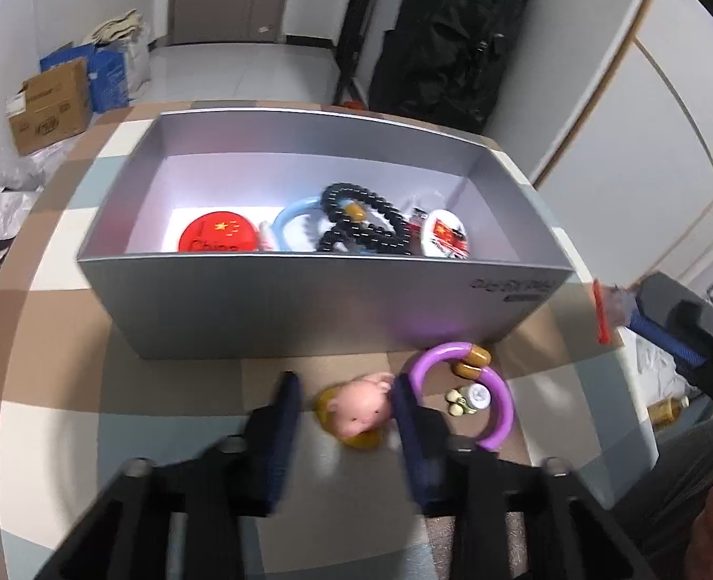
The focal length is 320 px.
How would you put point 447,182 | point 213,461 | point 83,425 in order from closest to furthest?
point 213,461
point 83,425
point 447,182

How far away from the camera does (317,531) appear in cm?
9.2

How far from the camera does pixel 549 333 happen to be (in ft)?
0.585

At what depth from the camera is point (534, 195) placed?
284mm

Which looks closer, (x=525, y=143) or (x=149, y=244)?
(x=149, y=244)

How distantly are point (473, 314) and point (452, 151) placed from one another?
0.099 metres

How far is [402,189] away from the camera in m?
0.186

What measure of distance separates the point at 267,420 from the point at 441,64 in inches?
20.07

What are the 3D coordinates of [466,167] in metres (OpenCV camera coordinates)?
(0.067, -0.074, 0.179)

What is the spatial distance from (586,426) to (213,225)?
0.783 ft

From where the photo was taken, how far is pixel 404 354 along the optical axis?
146 millimetres

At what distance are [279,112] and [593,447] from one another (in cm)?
24.8

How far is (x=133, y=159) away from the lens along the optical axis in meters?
0.095

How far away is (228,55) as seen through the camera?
1.483m

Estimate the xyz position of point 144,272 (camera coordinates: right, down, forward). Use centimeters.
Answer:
(-5.6, -0.5, 7.3)

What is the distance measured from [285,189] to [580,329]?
21.6cm

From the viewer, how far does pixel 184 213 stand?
0.161 meters

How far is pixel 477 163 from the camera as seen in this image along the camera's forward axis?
0.176m

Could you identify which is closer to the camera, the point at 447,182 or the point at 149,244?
the point at 149,244

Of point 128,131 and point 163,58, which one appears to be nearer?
point 128,131

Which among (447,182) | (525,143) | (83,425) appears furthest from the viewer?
(525,143)

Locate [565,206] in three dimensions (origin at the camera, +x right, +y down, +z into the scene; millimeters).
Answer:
(369, -151, 474)

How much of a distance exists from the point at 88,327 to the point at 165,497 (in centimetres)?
9.9
